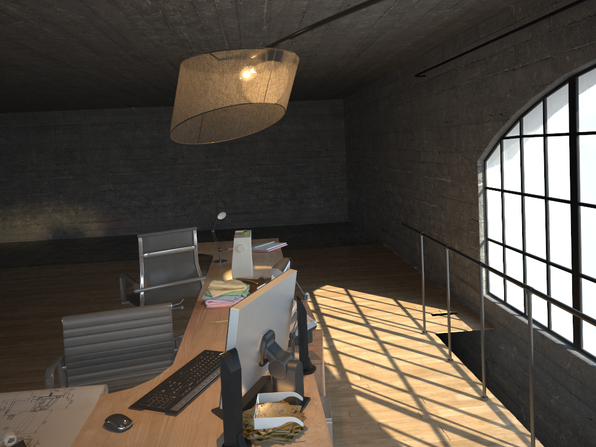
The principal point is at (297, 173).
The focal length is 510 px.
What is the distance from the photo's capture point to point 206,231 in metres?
10.5

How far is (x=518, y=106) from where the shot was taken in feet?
12.1

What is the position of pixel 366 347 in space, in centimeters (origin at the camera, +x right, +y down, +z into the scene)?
(53, 135, 397)

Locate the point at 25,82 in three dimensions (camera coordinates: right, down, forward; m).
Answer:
(-3.35, -1.12, 6.32)

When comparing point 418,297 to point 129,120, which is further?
point 129,120

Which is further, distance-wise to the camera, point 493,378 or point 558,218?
point 558,218

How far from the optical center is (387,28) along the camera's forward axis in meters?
4.25

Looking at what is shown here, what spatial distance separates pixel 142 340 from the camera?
2.41 metres

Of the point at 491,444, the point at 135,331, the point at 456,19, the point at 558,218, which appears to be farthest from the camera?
the point at 558,218

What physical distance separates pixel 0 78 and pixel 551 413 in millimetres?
6304

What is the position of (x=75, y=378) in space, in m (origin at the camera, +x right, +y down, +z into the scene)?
(-1.02, 0.94, 2.36)

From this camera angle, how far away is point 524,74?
358 cm

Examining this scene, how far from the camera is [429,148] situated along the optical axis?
560cm

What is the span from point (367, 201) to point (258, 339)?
7395mm

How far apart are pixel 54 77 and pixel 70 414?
519 centimetres

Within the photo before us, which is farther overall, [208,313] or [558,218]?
[558,218]

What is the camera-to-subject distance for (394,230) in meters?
7.25

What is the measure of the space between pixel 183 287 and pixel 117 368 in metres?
1.36

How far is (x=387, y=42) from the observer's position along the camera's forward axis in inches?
191

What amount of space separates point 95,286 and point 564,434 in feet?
16.7

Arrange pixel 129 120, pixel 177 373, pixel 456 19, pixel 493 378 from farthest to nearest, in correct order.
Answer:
pixel 129 120, pixel 493 378, pixel 456 19, pixel 177 373

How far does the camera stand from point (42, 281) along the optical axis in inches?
260

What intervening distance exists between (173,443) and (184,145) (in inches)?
370
